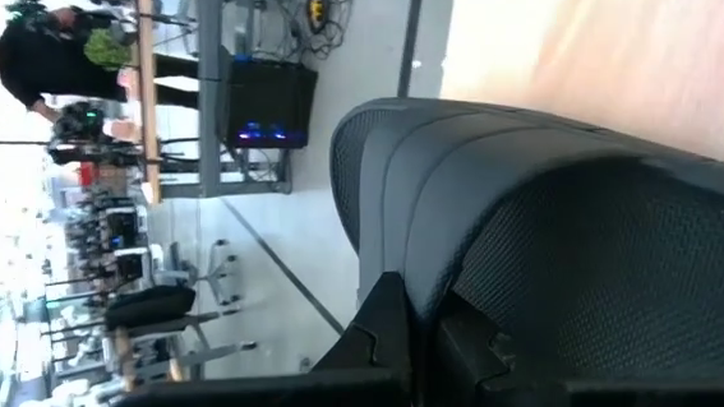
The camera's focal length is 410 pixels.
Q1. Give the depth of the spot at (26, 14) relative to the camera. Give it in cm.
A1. 231.1

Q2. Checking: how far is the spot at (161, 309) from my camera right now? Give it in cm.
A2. 344.2

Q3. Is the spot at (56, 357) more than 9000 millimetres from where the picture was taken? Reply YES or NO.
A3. NO.

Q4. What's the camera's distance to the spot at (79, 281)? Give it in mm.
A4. 4563

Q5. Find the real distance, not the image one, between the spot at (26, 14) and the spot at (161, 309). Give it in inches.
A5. 87.4

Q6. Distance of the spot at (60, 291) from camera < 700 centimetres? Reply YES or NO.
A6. YES.

